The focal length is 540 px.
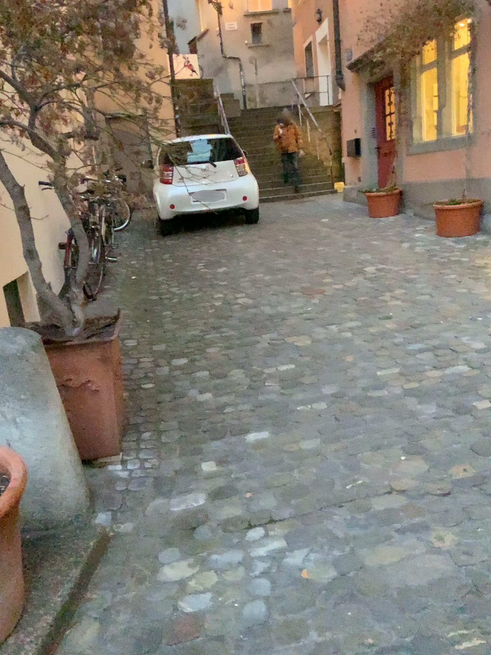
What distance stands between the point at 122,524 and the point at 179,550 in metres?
0.29

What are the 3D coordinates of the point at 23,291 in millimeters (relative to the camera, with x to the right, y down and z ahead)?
(-1559, -201, 3805)

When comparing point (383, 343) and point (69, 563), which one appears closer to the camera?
point (69, 563)

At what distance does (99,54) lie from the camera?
1802 mm

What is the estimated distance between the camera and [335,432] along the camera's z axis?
2.48m

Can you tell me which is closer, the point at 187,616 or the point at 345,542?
the point at 187,616

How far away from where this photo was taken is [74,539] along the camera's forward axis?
6.11 feet

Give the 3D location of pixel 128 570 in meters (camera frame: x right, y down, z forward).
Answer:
(-0.39, 0.83, 1.79)

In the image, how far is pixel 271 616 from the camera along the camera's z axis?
5.03 feet

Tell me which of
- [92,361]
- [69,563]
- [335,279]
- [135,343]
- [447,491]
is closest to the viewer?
[69,563]

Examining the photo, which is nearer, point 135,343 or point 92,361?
point 92,361

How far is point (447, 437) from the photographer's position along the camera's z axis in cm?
231

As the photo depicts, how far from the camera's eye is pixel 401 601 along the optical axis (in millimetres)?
1528

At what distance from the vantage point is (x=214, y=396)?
3.00 m

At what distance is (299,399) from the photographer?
2848 millimetres

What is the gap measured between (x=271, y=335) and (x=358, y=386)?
103 centimetres

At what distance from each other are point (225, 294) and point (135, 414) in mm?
2194

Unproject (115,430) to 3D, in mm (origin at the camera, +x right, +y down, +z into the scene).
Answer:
(-590, 500, 2465)

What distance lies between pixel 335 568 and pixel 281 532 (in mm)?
249

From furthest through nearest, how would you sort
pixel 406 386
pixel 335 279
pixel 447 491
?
pixel 335 279 > pixel 406 386 > pixel 447 491

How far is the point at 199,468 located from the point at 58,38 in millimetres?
1688

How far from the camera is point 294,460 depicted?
2.30 m

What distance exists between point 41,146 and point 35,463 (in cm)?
105
